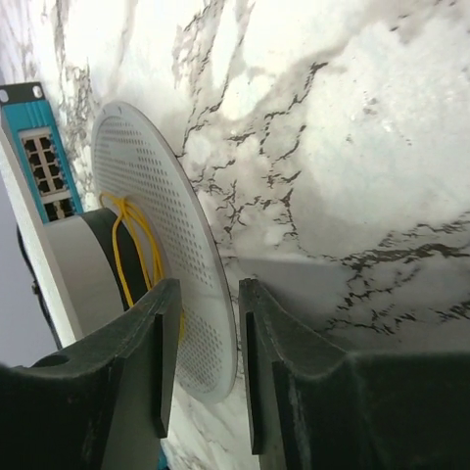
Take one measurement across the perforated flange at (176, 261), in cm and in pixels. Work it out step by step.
Physical span ~ 17.6 cm
Opposite edges: (109, 104), (230, 388)
Span in the image = sqrt((230 - 109)**2 + (388 - 104)**2) = 309 px
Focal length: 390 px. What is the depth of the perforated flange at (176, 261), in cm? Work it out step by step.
Depth = focal length * physical span / span in the image = 390 * 17.6 / 309 = 22.2 cm
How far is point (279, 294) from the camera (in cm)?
13.9
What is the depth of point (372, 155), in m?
0.09
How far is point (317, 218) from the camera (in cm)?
11.0
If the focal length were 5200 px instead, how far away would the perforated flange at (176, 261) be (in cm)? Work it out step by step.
Depth = focal length * physical span / span in the image = 5200 * 17.6 / 309 = 296.2 cm
